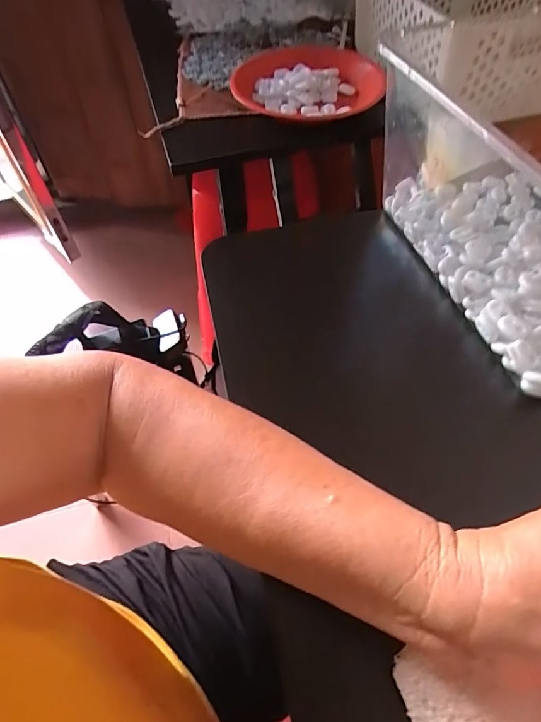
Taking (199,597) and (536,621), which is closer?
(536,621)

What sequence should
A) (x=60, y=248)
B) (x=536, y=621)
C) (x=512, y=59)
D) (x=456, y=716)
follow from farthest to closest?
(x=60, y=248) → (x=512, y=59) → (x=456, y=716) → (x=536, y=621)

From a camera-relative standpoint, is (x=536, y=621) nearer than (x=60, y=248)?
Yes

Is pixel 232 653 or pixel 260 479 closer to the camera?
pixel 260 479

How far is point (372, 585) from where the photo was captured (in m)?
0.188

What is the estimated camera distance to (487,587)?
16.6cm

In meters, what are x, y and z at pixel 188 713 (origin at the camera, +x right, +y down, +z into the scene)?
(-0.051, 0.222, 0.275)

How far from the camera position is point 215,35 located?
2.580ft

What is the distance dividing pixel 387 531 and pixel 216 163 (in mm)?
467

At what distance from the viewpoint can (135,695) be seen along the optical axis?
0.231 m

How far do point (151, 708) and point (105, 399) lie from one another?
17.1 cm

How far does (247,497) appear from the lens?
21.6 centimetres

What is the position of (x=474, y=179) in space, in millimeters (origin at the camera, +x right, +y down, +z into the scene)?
(216, -192, 462)

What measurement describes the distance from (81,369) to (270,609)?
293 millimetres

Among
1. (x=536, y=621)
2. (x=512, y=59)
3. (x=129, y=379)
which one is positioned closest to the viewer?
(x=536, y=621)

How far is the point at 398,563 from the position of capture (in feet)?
0.597

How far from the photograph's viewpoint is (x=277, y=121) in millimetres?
537

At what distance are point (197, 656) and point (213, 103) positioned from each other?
0.645m

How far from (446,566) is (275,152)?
0.523m

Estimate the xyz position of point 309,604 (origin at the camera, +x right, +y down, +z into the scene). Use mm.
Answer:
(37, 226, 408)

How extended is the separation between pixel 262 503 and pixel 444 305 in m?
0.258

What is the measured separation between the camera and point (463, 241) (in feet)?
1.301

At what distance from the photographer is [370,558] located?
0.186 m
